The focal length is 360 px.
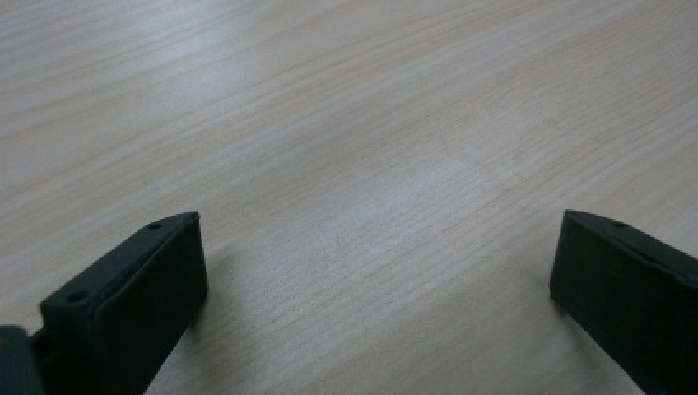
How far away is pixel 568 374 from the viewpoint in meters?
0.10

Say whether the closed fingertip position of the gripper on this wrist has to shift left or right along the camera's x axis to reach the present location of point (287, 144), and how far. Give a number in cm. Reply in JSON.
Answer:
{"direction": "left", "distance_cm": 3.3}

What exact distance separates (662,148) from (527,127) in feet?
0.17

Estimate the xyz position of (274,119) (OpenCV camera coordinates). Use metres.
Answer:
(-0.029, -0.031, 0.139)

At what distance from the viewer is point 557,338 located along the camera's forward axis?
0.345 ft

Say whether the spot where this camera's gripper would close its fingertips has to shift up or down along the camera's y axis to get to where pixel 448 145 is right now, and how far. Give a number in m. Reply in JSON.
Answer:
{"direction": "up", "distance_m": 0.027}

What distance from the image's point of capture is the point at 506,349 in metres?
0.10

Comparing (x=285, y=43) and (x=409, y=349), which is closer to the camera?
(x=409, y=349)

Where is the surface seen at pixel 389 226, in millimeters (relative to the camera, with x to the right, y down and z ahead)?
(14, 10, 121)

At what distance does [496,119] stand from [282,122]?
0.276ft

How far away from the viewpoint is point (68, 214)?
121 millimetres

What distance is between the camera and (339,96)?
145 millimetres

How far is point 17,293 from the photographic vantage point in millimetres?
109

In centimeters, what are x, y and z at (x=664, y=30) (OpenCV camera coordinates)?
(14.3, -7.6, 16.2)

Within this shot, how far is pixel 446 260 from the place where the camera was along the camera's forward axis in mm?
116

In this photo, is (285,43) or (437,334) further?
(285,43)

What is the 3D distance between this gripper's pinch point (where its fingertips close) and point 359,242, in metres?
0.01

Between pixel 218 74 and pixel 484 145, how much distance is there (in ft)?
0.36

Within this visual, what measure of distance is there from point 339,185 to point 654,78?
0.14m

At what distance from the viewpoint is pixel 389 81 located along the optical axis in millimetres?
147

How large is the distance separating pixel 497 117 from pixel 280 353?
0.12 metres

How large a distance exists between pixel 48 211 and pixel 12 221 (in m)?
0.01

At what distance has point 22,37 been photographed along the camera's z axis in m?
0.15

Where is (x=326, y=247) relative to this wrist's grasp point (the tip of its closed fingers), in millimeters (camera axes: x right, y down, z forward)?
(-17, 9, 4)

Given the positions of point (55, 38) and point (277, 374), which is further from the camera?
point (55, 38)
